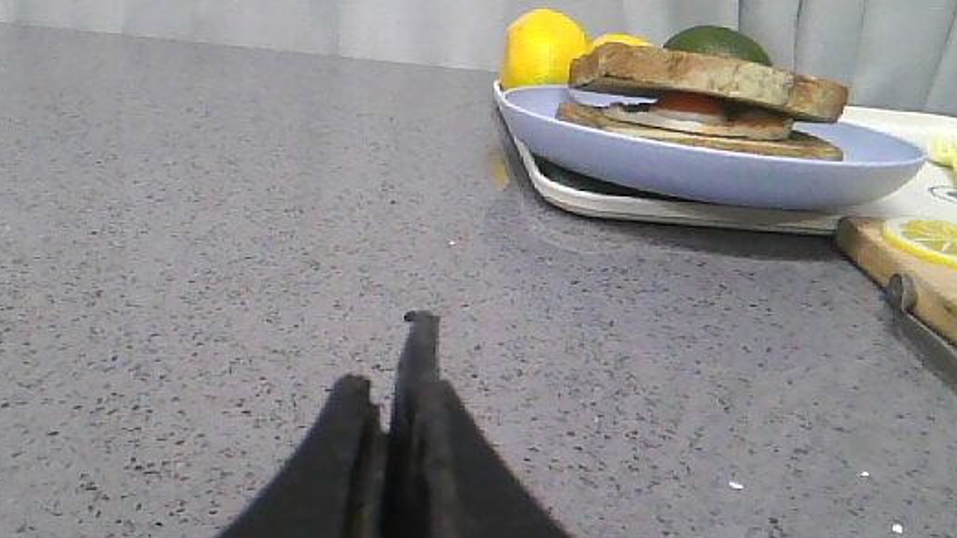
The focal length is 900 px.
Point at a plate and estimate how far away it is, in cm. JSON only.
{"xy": [855, 186], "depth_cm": 42.0}
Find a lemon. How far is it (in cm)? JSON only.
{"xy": [948, 243], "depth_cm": 41.8}
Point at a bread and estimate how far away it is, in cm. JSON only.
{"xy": [627, 68], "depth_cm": 46.8}
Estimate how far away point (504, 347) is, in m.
0.329
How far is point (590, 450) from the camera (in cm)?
27.6
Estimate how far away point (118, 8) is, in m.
0.760
